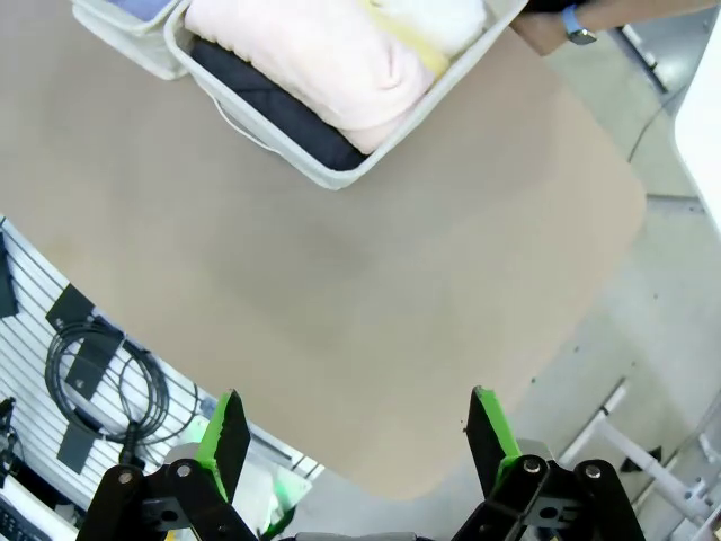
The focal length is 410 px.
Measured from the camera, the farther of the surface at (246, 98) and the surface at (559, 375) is the surface at (559, 375).
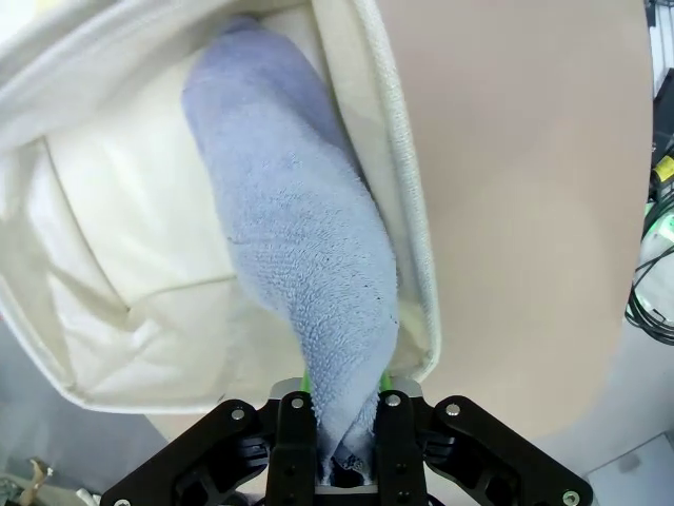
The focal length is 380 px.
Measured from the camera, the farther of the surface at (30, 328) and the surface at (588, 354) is the surface at (588, 354).
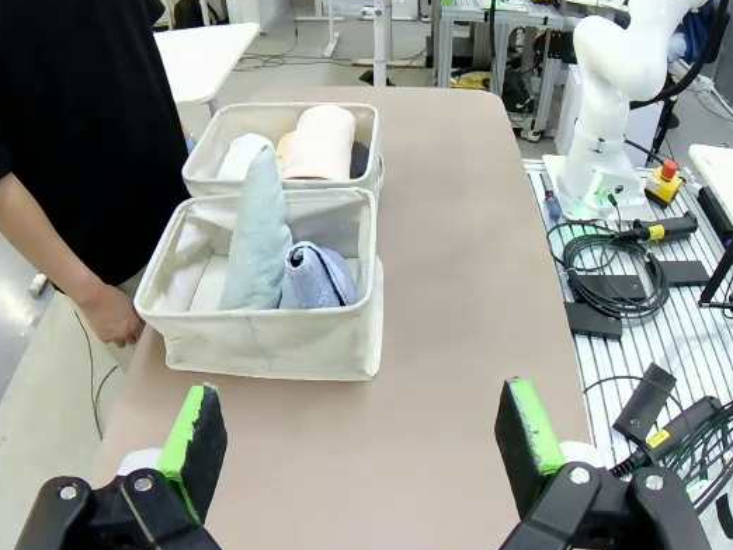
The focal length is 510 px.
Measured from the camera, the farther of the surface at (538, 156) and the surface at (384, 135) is the surface at (538, 156).
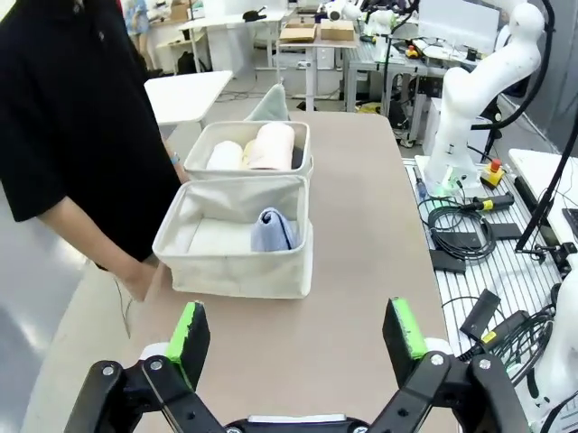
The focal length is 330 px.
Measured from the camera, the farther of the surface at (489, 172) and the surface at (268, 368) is the surface at (489, 172).
